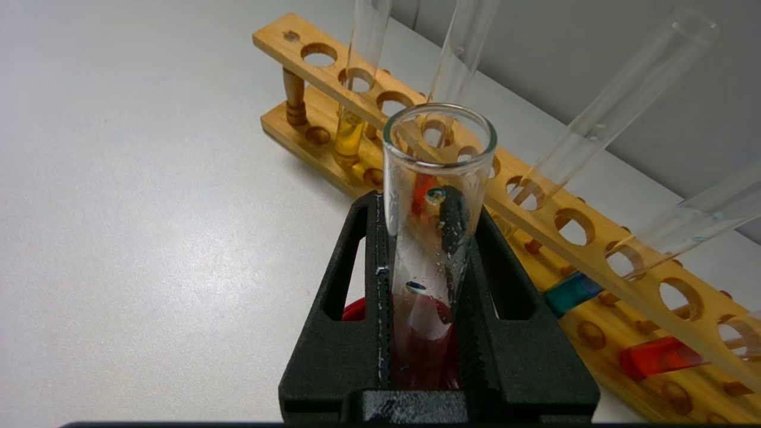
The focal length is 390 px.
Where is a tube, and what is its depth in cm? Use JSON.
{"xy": [682, 37], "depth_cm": 12.0}
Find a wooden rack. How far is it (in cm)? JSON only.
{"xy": [706, 393], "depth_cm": 24.1}
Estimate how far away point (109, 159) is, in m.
0.268
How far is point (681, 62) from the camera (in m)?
0.125
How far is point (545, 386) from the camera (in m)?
0.072
